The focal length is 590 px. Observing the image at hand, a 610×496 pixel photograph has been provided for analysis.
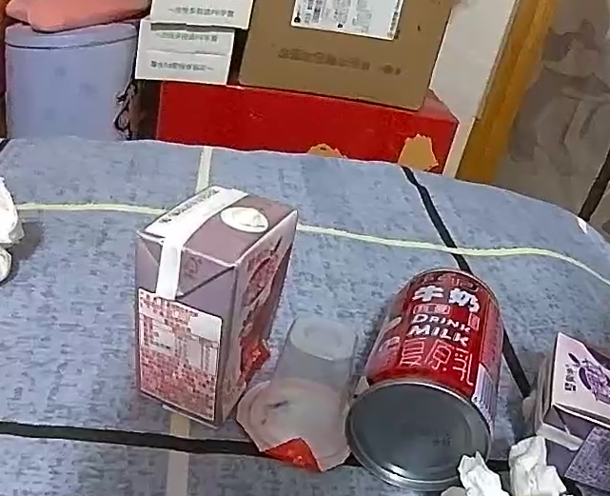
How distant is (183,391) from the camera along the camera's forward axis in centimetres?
20.5

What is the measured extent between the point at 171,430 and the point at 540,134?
123.8 centimetres

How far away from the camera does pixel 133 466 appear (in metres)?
0.19

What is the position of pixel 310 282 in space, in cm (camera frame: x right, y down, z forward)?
(0.3, 1.8, 30.2)

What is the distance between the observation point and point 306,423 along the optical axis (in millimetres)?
217

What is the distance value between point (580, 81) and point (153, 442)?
1257mm

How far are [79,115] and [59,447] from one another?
0.61 m

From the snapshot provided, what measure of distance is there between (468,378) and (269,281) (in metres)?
0.08

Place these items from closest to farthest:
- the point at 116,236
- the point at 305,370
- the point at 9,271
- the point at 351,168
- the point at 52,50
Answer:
1. the point at 305,370
2. the point at 9,271
3. the point at 116,236
4. the point at 351,168
5. the point at 52,50

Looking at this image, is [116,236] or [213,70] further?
[213,70]

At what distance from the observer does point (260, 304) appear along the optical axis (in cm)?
21.2

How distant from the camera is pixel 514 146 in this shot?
1.27 metres

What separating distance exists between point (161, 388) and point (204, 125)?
0.59 metres

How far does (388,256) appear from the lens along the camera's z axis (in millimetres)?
340

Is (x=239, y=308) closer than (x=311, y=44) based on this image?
Yes

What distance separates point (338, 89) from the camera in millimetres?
746

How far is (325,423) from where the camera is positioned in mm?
219

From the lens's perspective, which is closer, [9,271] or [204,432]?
[204,432]

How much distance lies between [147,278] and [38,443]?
72 millimetres

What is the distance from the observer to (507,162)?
1286 millimetres

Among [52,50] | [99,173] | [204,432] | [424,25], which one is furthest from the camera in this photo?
[424,25]

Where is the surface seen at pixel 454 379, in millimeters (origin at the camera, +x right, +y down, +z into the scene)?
(49, 42, 184)

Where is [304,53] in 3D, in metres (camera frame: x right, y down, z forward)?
(-0.007, -0.248, 0.716)
